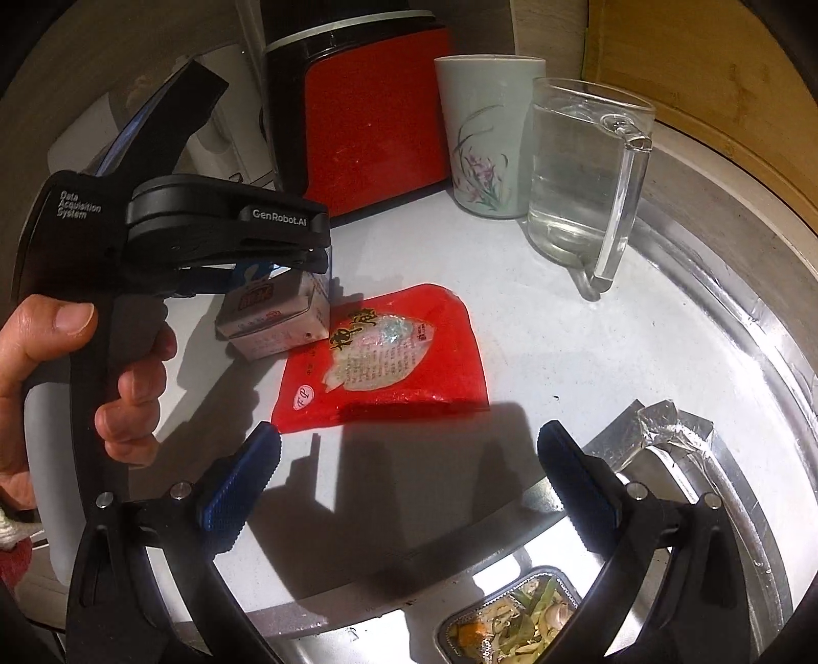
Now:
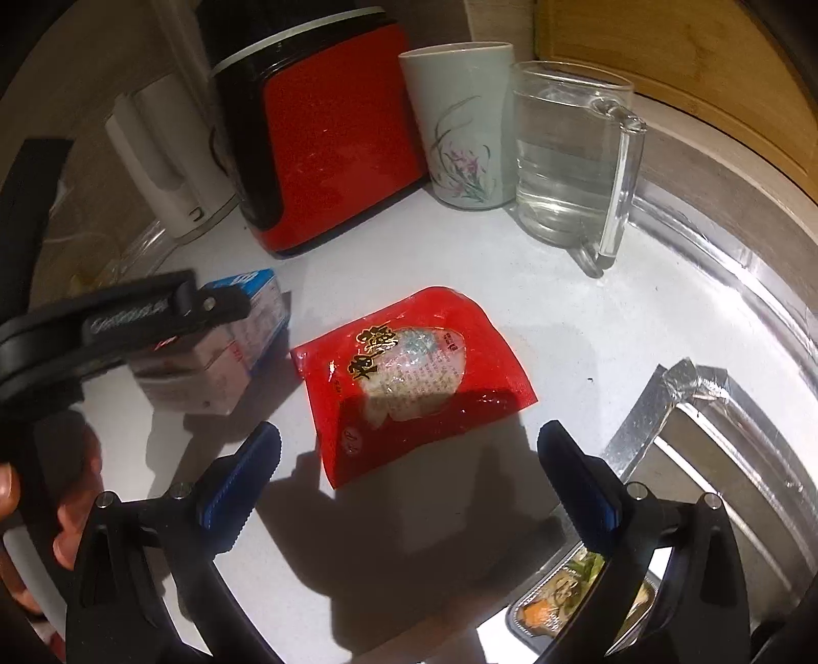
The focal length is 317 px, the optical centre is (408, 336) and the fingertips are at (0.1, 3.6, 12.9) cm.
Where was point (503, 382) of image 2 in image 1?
[456, 379]
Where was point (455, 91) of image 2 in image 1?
[481, 98]
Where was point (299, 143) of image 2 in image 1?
[332, 127]
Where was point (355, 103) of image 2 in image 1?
[391, 98]
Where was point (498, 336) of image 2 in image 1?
[471, 337]
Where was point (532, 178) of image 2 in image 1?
[543, 192]
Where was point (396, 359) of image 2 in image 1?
[369, 338]
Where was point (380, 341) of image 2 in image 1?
[362, 320]
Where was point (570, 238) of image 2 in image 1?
[573, 258]
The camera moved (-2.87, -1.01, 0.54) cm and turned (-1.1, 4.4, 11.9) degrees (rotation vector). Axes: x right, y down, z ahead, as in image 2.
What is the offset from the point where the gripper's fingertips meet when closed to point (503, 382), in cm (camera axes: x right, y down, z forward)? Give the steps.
Match in image 1: (456, 379)
Lens distortion: small
With the camera's turn undone = (456, 379) rotated by (1.1, -4.4, -11.9) degrees = (439, 364)
Disparity in x = 439 − 503 = -64 px
Pixels from centre = 439 − 408 = 31 px
Depth = (focal length × move right − pixels from centre × move ahead) / disparity = (317 × (-2.87) − 31 × 0.54) / (-64) = (-909.79 − 16.74) / (-64) = -926.53 / (-64) = 14.5 cm
Right of the camera ≈ 4.5 cm
Down from the camera ≈ 2.2 cm
Offset = (right, down, depth) − fingertips = (4.5, 2.2, 14.5) − (0.1, 3.6, 12.9) = (4.4, -1.4, 1.6) cm
If I closed now, would that point be between the fingertips? no
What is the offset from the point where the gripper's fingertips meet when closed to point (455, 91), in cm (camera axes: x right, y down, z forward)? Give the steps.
Match in image 1: (481, 98)
Lens distortion: too large to triangulate
Estimated depth ≈ 15.2 cm
Right of the camera ≈ 3.0 cm
Down from the camera ≈ -15.4 cm
Offset = (right, down, depth) − fingertips = (3.0, -15.4, 15.2) − (0.1, 3.6, 12.9) = (2.9, -19.0, 2.3) cm
If I closed now, would that point be between the fingertips? no
